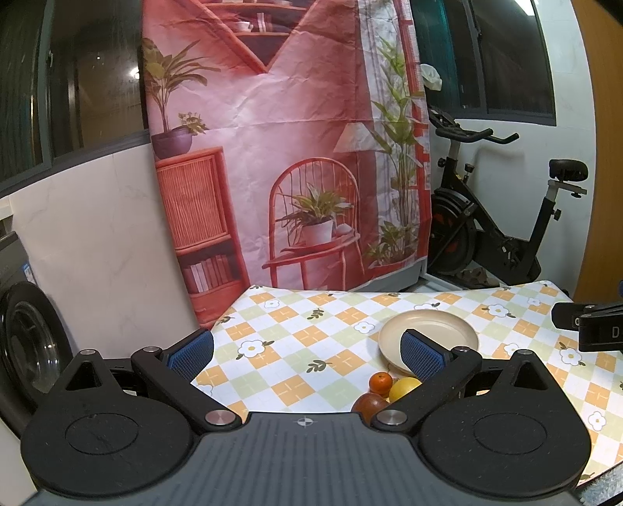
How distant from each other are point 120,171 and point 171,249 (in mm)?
394

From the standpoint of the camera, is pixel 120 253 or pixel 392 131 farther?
pixel 392 131

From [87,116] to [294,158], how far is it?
0.916 m

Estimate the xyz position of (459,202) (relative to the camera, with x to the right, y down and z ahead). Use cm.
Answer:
(81.3, -31.7, 136.7)

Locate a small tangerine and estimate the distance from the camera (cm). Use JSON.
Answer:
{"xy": [381, 382], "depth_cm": 41.7}

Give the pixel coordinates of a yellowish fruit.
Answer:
[403, 388]

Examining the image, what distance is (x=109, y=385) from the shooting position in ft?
0.208

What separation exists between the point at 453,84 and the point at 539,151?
81.4 cm

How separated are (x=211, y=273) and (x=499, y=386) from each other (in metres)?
0.954

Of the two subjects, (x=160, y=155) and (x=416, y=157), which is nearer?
(x=160, y=155)

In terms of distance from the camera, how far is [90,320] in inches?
39.60

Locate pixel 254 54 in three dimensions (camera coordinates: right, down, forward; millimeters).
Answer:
(-173, -699, 784)

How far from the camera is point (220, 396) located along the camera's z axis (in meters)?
0.456

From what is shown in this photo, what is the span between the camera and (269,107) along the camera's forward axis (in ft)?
2.879

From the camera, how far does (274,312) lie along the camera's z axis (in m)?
0.694

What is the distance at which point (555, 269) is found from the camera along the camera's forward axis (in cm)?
119.0

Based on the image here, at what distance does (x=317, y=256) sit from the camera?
116.5cm

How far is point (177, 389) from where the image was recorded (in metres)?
0.071

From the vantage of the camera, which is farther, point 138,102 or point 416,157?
point 416,157
